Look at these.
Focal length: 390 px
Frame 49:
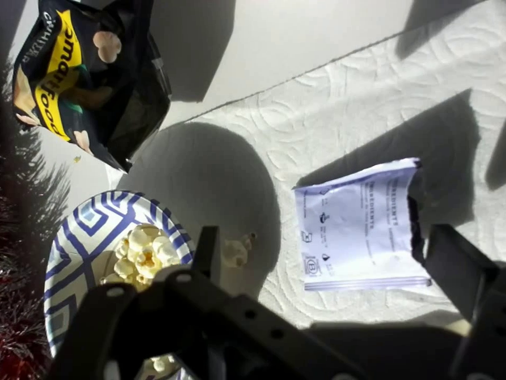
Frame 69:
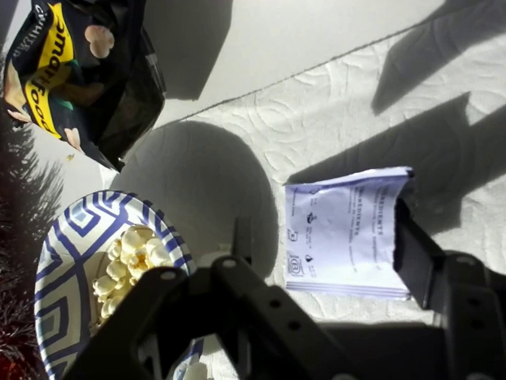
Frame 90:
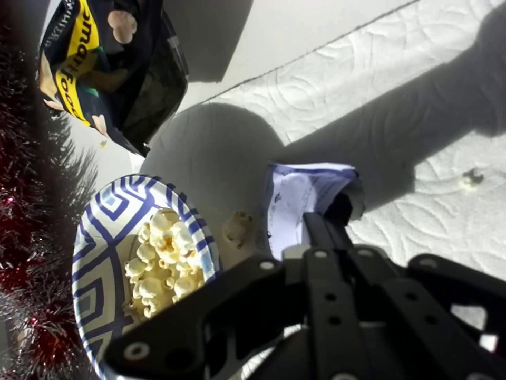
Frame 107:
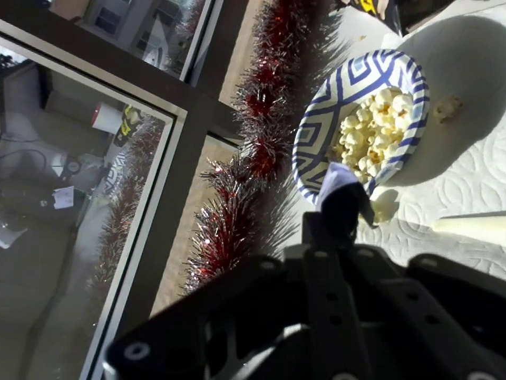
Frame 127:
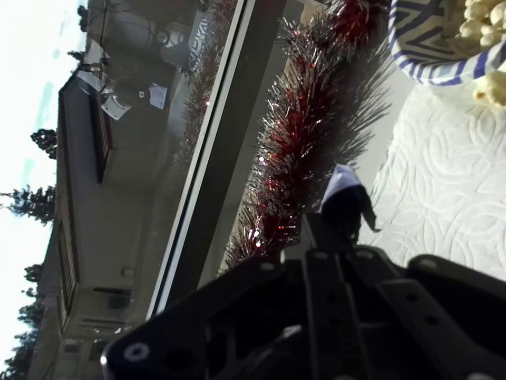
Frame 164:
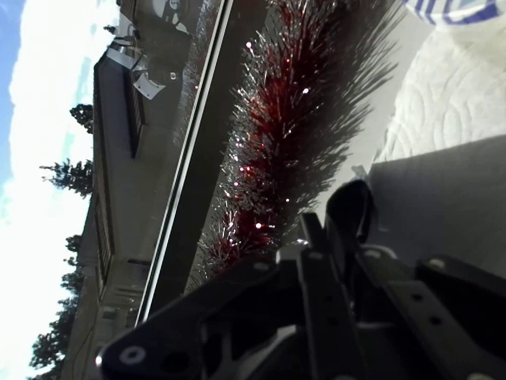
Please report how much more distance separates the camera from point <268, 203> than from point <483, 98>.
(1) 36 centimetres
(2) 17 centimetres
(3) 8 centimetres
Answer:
(2) 17 centimetres
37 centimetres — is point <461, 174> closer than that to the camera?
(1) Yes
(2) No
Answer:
(1) Yes
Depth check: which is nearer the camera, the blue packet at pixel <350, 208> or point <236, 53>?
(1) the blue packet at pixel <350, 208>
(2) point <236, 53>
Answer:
(1) the blue packet at pixel <350, 208>
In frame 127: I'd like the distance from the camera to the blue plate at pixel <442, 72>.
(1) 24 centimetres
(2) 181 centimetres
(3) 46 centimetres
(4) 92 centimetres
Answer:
(1) 24 centimetres
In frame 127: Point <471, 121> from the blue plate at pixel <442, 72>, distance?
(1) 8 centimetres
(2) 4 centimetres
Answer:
(2) 4 centimetres
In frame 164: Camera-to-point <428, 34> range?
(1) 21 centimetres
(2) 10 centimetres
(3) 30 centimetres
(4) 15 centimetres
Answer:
(1) 21 centimetres
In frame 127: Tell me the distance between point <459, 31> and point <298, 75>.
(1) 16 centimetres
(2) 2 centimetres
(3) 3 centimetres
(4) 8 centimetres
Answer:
(1) 16 centimetres
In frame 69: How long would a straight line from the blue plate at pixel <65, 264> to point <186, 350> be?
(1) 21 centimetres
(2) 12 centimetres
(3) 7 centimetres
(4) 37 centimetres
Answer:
(1) 21 centimetres
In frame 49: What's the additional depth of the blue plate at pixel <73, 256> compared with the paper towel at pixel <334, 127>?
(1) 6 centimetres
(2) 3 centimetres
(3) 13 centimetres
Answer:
(1) 6 centimetres
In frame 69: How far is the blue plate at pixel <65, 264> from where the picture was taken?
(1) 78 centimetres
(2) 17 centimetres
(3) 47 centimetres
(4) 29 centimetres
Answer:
(4) 29 centimetres
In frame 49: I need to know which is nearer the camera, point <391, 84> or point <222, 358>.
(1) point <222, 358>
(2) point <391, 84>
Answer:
(1) point <222, 358>
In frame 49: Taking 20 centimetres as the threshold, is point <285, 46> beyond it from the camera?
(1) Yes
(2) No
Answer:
(1) Yes
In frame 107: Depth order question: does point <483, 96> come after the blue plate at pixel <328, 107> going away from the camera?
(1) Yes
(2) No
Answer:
(2) No
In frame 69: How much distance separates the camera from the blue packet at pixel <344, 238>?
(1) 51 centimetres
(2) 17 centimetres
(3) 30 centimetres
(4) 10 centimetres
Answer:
(2) 17 centimetres
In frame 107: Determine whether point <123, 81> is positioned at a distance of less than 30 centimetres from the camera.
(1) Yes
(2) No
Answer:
(2) No
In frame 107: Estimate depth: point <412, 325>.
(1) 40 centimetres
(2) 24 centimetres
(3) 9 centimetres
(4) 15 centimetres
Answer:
(3) 9 centimetres
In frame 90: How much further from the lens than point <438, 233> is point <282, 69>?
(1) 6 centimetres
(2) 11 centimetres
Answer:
(1) 6 centimetres
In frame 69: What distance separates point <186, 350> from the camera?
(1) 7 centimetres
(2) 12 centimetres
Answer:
(2) 12 centimetres
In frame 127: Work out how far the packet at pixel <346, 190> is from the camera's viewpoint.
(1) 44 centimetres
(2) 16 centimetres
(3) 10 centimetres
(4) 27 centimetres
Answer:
(2) 16 centimetres
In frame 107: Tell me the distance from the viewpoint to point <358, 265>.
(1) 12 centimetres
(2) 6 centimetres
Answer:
(1) 12 centimetres
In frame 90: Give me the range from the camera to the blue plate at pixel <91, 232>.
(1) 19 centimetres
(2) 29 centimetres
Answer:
(2) 29 centimetres
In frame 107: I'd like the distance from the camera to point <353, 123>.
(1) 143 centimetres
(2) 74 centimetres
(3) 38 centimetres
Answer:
(3) 38 centimetres
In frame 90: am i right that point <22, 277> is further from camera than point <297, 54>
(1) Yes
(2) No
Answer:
(1) Yes
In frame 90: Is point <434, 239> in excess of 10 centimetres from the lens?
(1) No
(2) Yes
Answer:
(2) Yes
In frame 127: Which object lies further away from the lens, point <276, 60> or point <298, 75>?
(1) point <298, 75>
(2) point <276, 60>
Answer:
(2) point <276, 60>
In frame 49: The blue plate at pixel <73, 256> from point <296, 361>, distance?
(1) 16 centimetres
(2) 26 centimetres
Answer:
(2) 26 centimetres
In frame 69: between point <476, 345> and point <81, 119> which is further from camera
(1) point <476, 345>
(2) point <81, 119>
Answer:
(2) point <81, 119>
